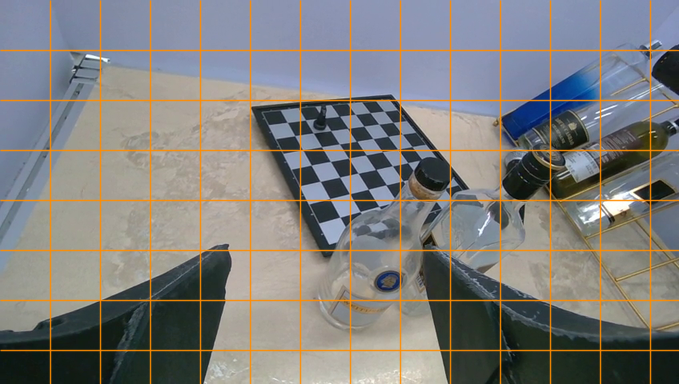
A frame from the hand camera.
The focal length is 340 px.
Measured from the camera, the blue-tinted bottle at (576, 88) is 0.72m away.
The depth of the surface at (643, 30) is 0.76m.
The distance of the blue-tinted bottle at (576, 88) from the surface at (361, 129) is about 0.47m.
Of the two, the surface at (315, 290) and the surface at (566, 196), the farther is the surface at (566, 196).
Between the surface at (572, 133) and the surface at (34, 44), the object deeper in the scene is the surface at (572, 133).
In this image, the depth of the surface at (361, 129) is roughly 0.66m.
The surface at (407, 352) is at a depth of 0.43m.
